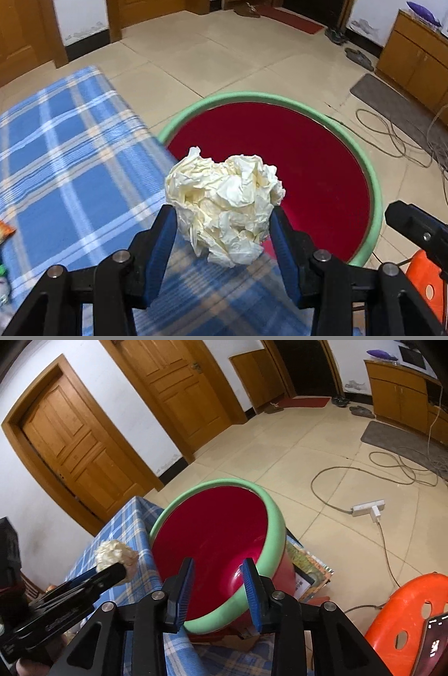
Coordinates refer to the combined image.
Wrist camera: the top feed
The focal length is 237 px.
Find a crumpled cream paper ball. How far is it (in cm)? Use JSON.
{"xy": [224, 200], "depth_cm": 9.9}
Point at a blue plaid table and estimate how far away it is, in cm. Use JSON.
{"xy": [47, 150], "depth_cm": 19.1}
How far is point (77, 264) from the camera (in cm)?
13.1
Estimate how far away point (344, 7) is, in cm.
180.6
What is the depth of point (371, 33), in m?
1.757
